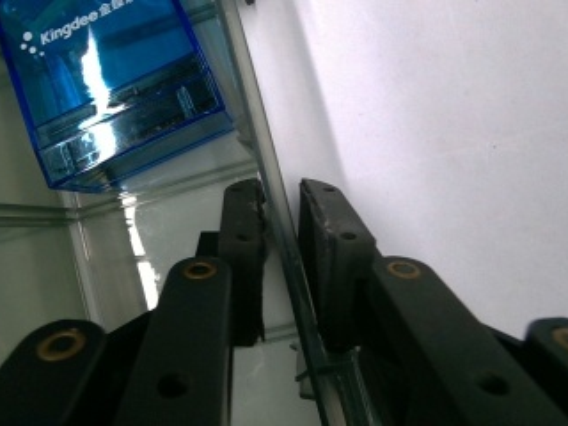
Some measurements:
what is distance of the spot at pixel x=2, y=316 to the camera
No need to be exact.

11 cm

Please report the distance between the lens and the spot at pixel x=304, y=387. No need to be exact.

11 cm

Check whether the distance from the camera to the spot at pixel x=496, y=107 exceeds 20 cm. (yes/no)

no

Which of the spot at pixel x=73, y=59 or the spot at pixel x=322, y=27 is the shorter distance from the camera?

the spot at pixel x=73, y=59

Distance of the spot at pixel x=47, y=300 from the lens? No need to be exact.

11 cm

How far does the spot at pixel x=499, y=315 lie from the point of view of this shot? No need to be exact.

11 cm

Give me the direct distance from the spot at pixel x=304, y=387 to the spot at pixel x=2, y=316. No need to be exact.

10 cm

